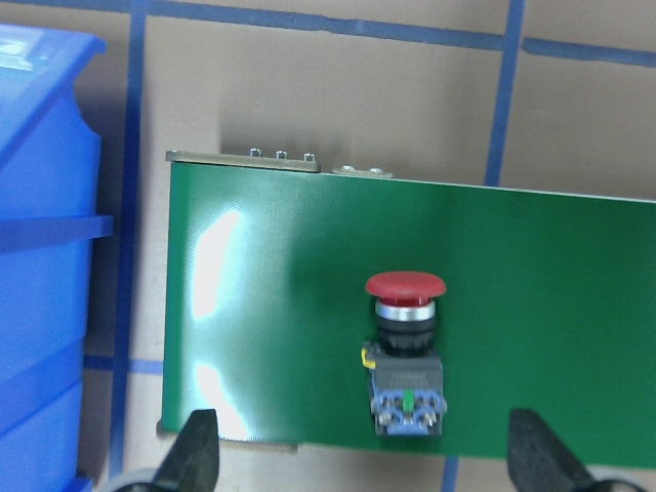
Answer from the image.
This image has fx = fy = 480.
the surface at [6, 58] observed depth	0.24m
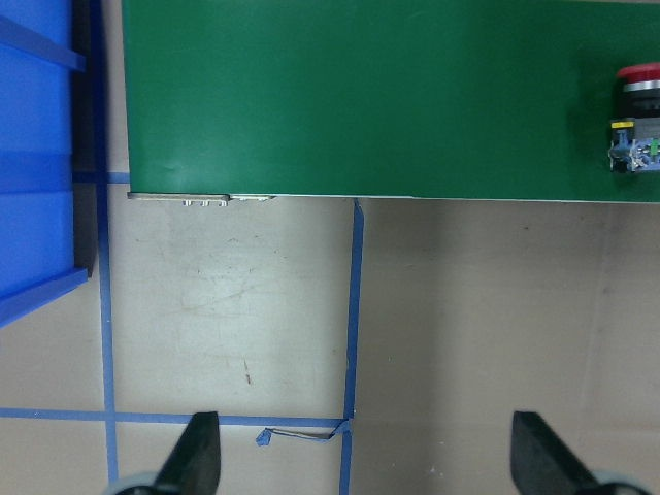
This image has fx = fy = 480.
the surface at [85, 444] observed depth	0.48m
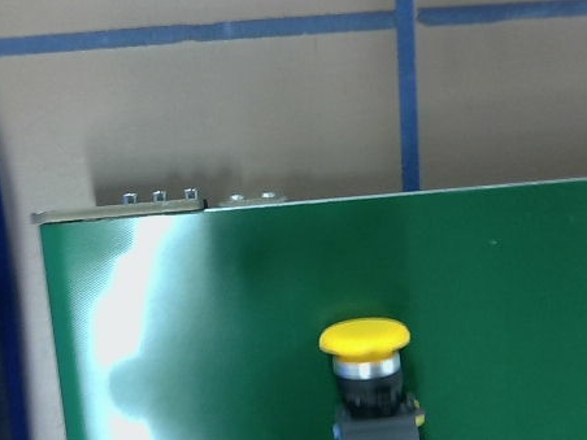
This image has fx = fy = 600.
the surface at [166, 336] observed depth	0.27m
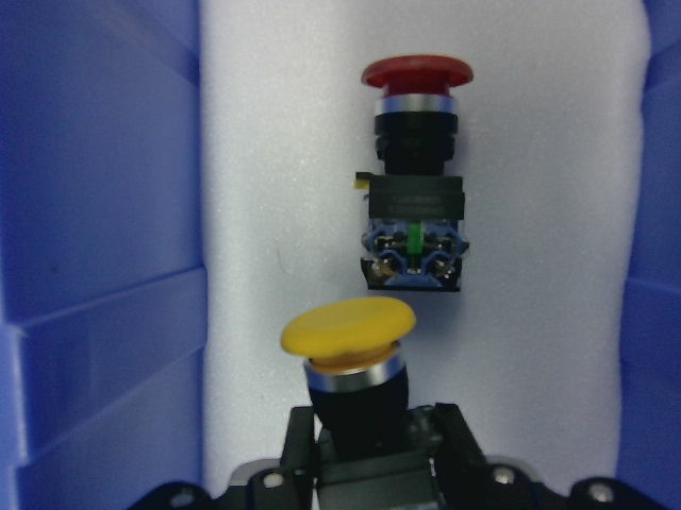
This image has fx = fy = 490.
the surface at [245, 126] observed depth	0.21m
